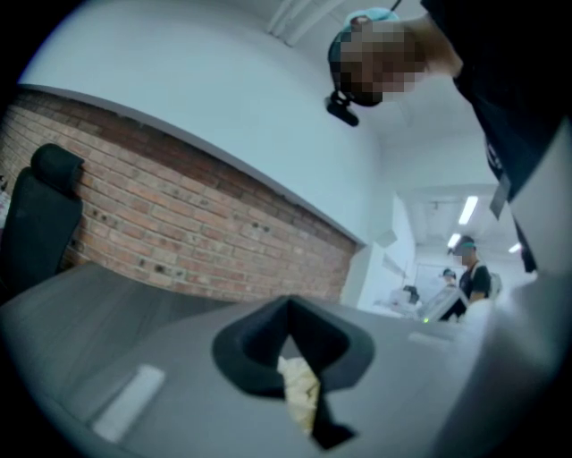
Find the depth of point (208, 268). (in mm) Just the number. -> 574
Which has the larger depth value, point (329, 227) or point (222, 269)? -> point (329, 227)
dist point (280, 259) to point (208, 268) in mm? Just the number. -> 402
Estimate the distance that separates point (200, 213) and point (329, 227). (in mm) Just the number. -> 894
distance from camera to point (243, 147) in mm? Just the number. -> 514
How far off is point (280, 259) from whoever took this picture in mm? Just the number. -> 805
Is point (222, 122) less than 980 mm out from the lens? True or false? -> true
